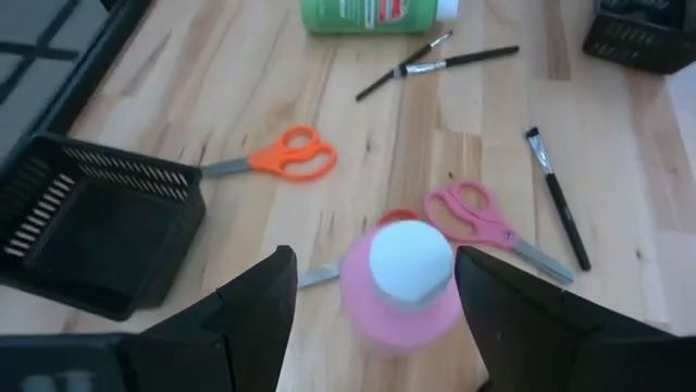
the spot at pixel column 616, row 289 range from camera: 0.26 m
the spot at pixel column 195, row 127 distance to camera: 0.34 m
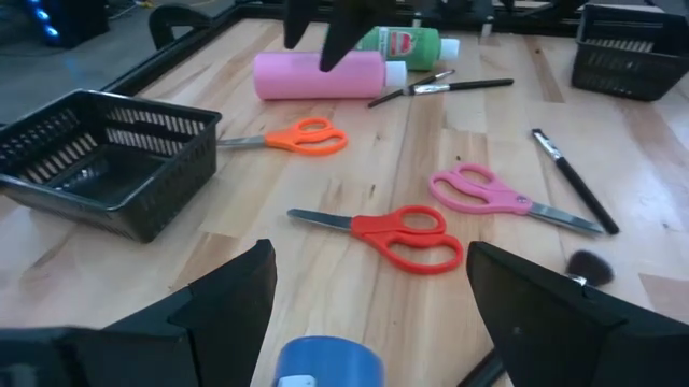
the spot at pixel column 395, row 286 range from camera: 0.22 m
the spot at pixel column 655, row 271 distance to camera: 0.22 m
